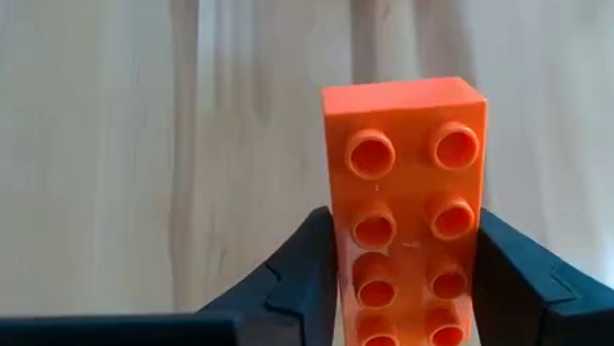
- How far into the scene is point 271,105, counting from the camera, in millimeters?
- I'd estimate 241 millimeters.
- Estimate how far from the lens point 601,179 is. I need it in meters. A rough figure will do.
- Depth: 0.28 meters.
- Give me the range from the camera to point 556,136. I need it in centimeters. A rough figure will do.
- Estimated at 28 centimeters.
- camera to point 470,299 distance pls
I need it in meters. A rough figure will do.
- The depth is 0.09 meters.
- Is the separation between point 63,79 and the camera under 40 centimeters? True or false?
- true
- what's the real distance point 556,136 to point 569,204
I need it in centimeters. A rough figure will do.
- roughly 5 centimeters
